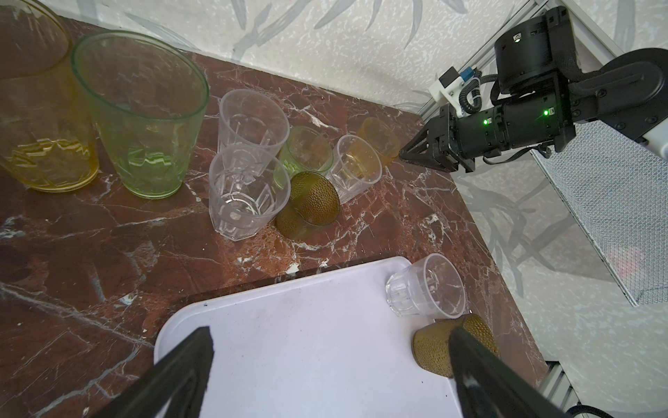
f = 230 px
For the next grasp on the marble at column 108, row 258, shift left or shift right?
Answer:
left
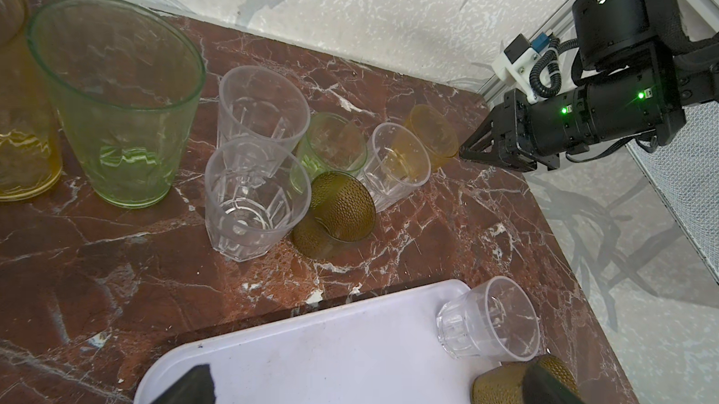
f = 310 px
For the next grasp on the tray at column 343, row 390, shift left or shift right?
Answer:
left
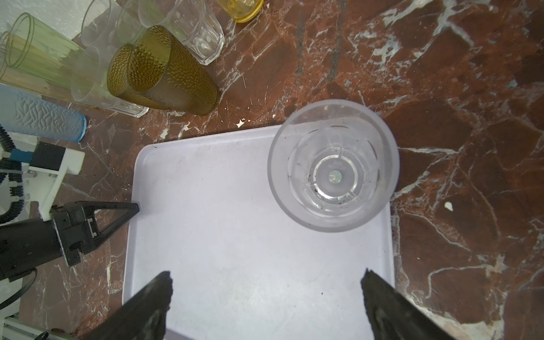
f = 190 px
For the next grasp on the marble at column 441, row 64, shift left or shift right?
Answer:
right
